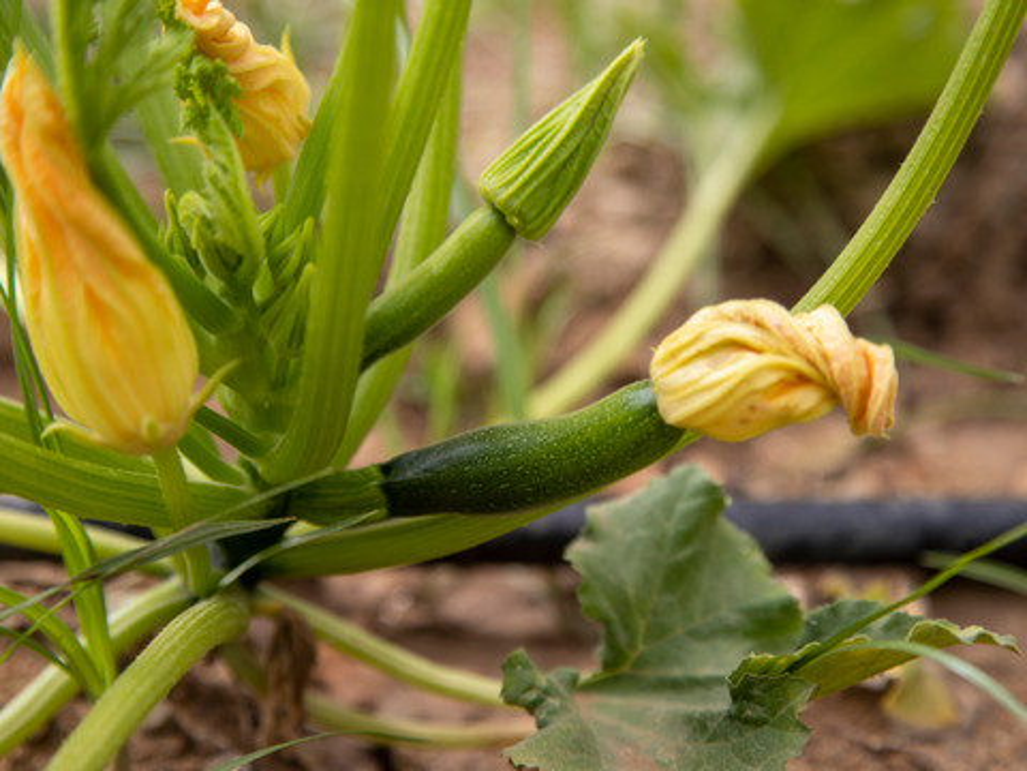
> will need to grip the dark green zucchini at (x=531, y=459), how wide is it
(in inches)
1.1 in
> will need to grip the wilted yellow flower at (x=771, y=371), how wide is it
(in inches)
1.5 in
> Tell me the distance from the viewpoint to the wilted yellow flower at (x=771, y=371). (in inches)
20.6 in
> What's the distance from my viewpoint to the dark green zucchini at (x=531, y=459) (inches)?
22.3 in
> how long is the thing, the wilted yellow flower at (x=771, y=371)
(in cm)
7.4 cm
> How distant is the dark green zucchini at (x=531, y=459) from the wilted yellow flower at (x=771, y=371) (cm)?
8.8 cm
